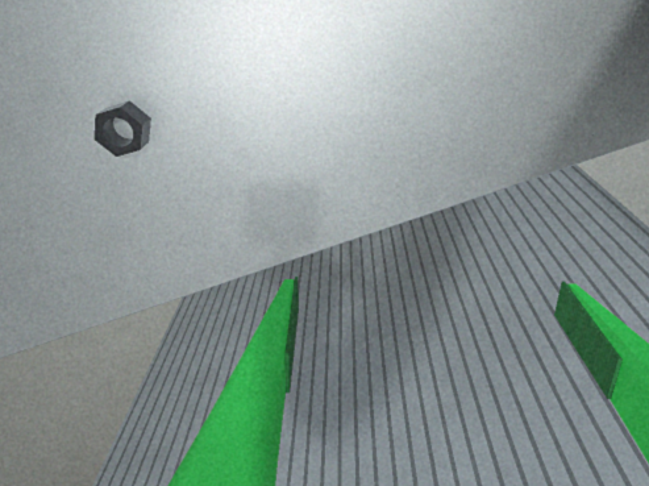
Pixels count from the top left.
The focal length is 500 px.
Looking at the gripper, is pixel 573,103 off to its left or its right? My answer: right.
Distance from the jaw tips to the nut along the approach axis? About 0.283 metres, forward only.
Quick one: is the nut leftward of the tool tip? Yes
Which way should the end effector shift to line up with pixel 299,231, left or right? Confirmed: left.
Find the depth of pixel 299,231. I'd estimate 0.467 metres.
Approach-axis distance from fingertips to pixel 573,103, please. 0.287 metres.
